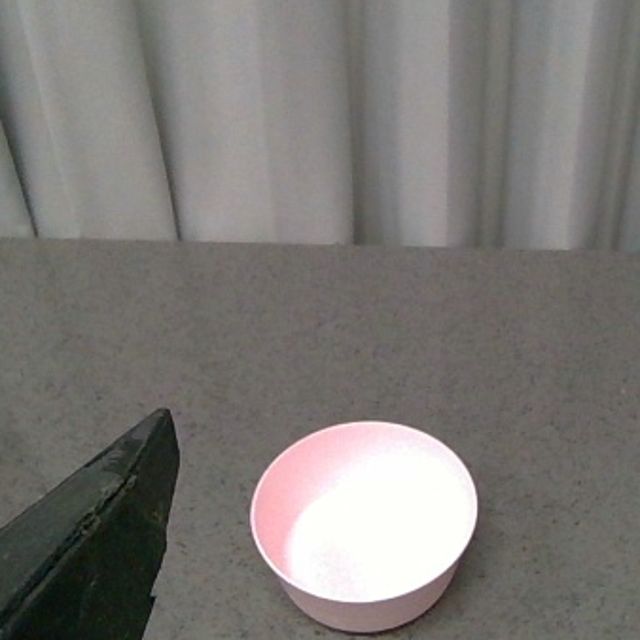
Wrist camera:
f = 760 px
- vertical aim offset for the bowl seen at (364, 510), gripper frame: 28.9 cm down
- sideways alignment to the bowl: 3.6 cm to the left
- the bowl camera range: 45.4 cm
